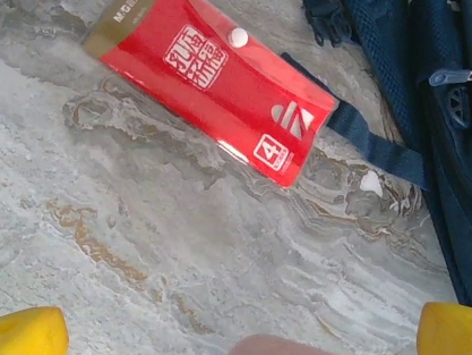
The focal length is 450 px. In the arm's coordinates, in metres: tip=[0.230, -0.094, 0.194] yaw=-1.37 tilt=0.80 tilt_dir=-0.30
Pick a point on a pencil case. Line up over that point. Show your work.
Pencil case: at (206, 73)
Going straight down, the gripper lands at: (94, 287)
Offset right in the picture ≈ 0.060 m
Offset up in the picture ≈ 0.135 m
Picture right, in the arm's axes = (cos(yaw), sin(yaw)) = (cos(-1.37), sin(-1.37)) = (0.199, -0.980)
Picture up, in the arm's axes = (-sin(yaw), cos(yaw)) = (0.980, 0.199)
Move = offset right · picture right + offset up · picture up = 0.060 · (0.199, -0.980) + 0.135 · (0.980, 0.199) = (0.144, -0.032) m
Target = tip + move = (0.230, -0.094) + (0.144, -0.032) = (0.374, -0.126) m
Length of the move = √(0.144² + (-0.032)²) = 0.148 m
Already lined up (within 0.02 m)? 0.148 ≥ 0.02, so no
